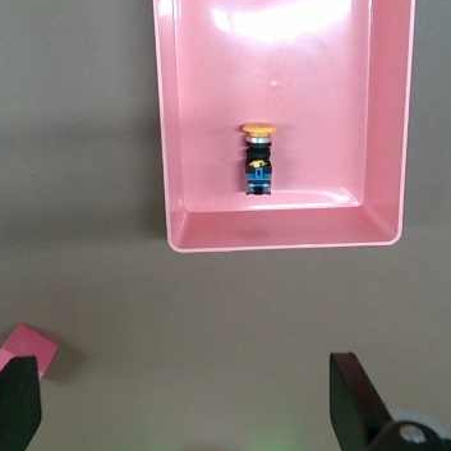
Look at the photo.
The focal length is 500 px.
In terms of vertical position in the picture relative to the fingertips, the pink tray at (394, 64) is further up.
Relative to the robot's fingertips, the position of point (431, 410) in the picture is lower.
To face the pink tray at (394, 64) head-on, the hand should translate 7.5 inches to the right and 5.4 inches up.
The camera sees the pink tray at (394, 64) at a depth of 19.4 inches.
